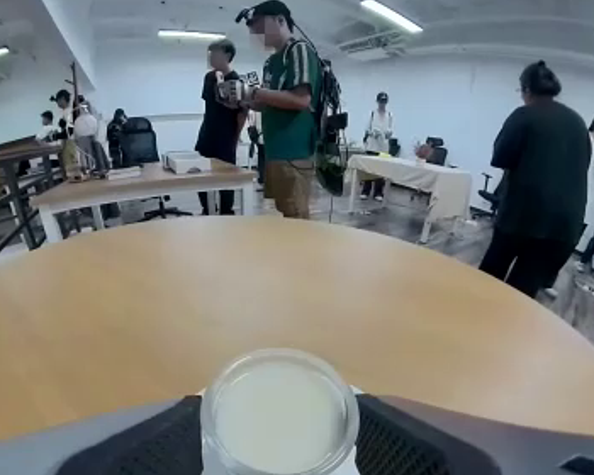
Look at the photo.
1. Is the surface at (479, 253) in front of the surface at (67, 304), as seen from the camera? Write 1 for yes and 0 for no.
0
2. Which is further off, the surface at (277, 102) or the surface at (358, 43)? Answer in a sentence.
Of the surface at (277, 102) and the surface at (358, 43), the camera is farther from the surface at (358, 43).
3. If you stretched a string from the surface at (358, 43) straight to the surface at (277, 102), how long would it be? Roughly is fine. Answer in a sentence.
Taking depth into account, the surface at (358, 43) and the surface at (277, 102) are 5.1 meters apart.
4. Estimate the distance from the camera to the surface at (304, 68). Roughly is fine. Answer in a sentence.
The camera is separated from the surface at (304, 68) by 1.1 meters.
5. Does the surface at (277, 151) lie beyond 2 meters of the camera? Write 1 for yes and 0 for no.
0
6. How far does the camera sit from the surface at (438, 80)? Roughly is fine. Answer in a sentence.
The camera sees the surface at (438, 80) at a depth of 4.3 meters.
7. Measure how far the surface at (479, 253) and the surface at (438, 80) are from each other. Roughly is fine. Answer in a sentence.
Between the surface at (479, 253) and the surface at (438, 80), the distance is 3.7 meters.
